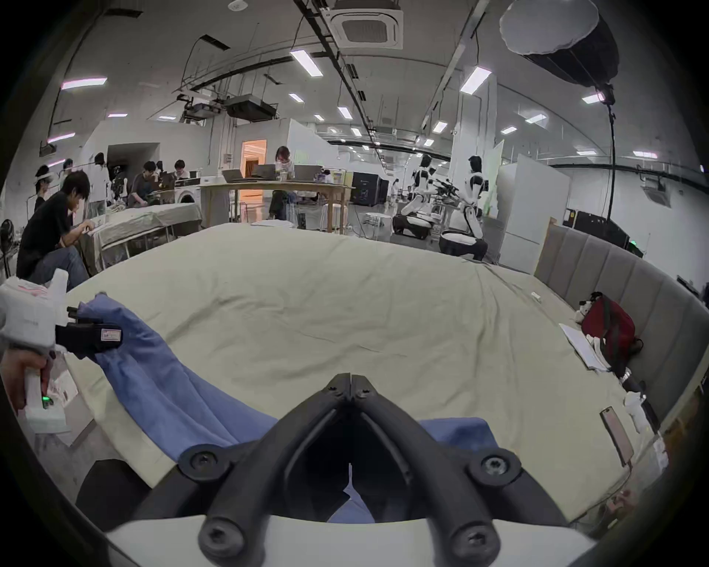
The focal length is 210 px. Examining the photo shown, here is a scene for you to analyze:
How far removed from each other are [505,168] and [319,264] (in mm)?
3593

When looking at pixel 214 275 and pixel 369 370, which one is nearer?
pixel 369 370

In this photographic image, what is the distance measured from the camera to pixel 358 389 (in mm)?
89

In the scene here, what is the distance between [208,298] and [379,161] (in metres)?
8.260

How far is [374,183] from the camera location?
276.07 inches

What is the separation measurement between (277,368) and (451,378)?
283 mm

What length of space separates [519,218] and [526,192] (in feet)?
1.342

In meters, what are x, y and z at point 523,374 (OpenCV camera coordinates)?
(0.342, 0.183, 0.309)

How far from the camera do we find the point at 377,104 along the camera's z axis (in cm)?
582.3

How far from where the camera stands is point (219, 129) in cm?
479.1

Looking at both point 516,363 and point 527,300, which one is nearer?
point 516,363

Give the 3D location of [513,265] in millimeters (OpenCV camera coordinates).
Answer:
(2411, -280, 2589)

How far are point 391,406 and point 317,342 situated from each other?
0.301 m

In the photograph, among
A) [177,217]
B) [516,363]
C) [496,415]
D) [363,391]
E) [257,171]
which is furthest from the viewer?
[257,171]

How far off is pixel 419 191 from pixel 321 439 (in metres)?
3.767

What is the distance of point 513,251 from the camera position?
2525 millimetres

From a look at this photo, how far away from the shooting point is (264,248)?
30.98 inches

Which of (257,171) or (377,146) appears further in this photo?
(377,146)

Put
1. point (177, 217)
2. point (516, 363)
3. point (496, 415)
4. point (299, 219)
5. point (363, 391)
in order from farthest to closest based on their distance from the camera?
point (299, 219) > point (177, 217) > point (516, 363) > point (496, 415) > point (363, 391)

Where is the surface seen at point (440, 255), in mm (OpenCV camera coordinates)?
(429, -139, 991)

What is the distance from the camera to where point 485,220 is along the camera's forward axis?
306.5cm

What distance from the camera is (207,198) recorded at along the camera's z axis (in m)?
1.949

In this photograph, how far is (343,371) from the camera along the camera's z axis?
30.9cm
